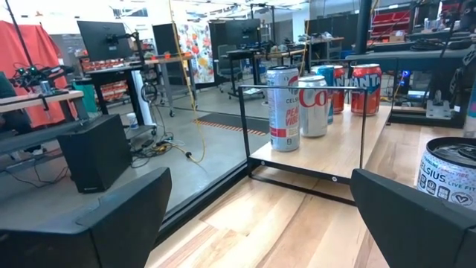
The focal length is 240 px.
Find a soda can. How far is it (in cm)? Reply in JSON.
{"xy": [281, 74], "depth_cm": 41.3}
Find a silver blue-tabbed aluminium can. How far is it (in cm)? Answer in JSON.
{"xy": [447, 174], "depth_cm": 24.7}
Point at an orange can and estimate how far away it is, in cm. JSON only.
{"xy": [367, 71], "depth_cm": 57.3}
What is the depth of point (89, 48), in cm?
192.8
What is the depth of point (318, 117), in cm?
48.8
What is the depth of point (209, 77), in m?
6.00
